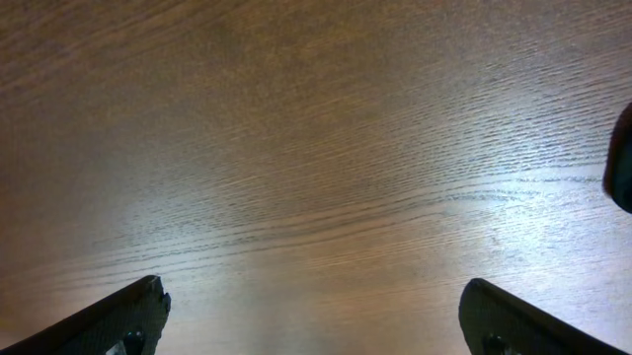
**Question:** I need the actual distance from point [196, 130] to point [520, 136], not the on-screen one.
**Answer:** 8.1 inches

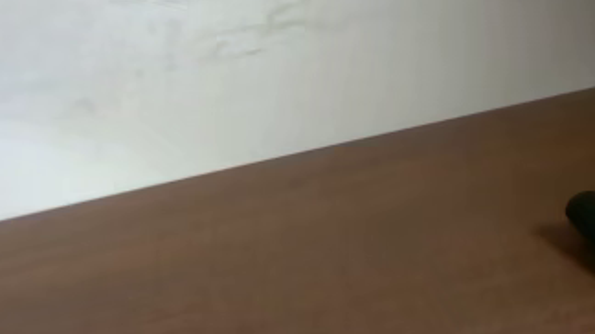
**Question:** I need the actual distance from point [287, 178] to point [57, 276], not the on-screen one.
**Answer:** 8.9 inches

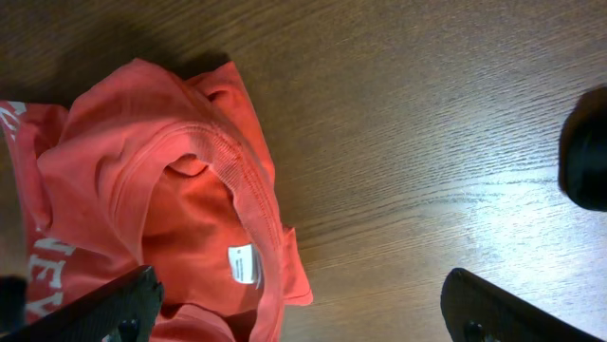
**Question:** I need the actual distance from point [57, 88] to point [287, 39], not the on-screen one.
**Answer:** 7.0 inches

